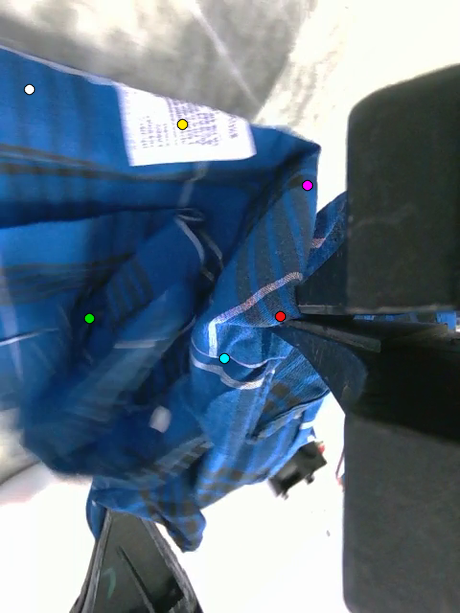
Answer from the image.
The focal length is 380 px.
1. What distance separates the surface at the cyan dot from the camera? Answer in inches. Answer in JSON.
{"estimate_in": 6.3}
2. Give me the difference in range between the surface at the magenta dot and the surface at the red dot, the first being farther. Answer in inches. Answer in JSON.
{"estimate_in": 1.4}
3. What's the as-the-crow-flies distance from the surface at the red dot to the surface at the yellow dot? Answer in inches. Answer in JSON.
{"estimate_in": 3.5}
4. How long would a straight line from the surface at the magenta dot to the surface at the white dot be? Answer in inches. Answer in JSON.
{"estimate_in": 4.4}
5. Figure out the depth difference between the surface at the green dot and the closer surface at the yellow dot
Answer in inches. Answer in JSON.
{"estimate_in": 2.7}
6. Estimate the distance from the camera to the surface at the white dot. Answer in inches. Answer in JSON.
{"estimate_in": 5.3}
